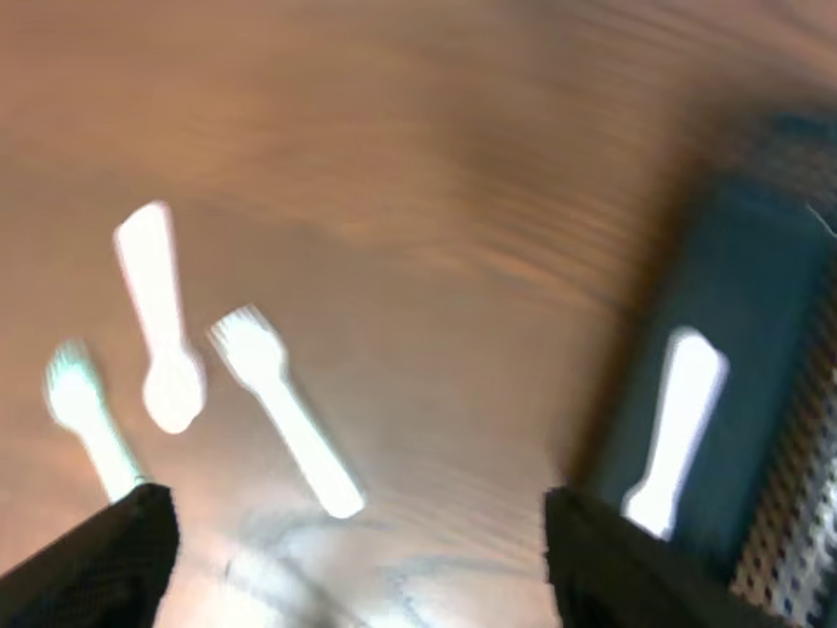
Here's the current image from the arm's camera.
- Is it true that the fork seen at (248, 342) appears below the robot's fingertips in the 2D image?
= no
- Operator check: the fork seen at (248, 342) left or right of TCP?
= left
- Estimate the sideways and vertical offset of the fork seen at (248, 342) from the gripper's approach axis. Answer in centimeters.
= left 7.4, then down 12.5
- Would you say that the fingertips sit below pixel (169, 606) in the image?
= no
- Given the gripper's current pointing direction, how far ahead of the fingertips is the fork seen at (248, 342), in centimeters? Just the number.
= 28.6
